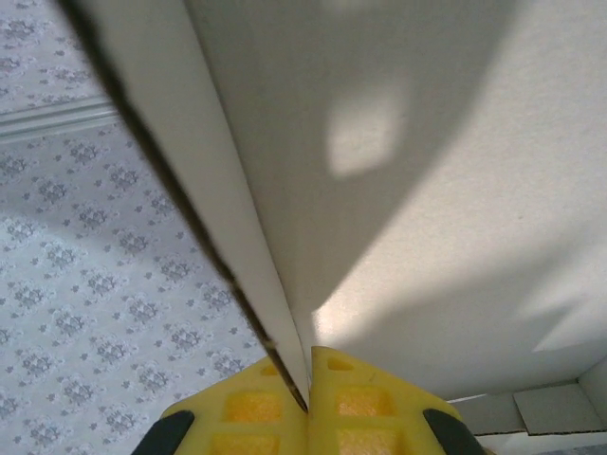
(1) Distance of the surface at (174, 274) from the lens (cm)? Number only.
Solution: 63.0
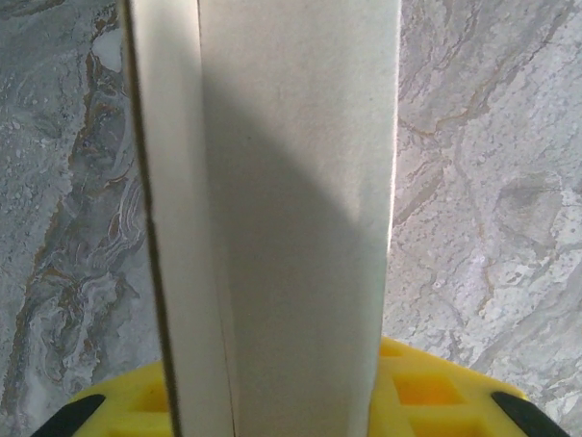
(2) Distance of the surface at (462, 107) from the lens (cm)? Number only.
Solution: 17.0
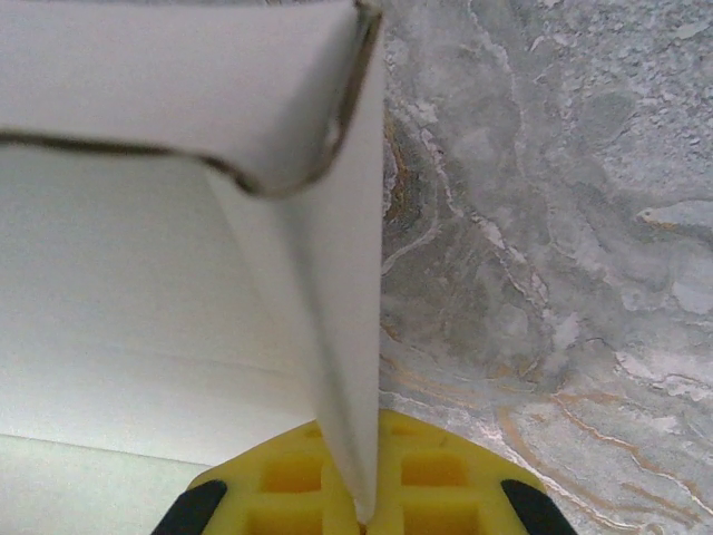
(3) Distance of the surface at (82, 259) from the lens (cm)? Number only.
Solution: 11.7
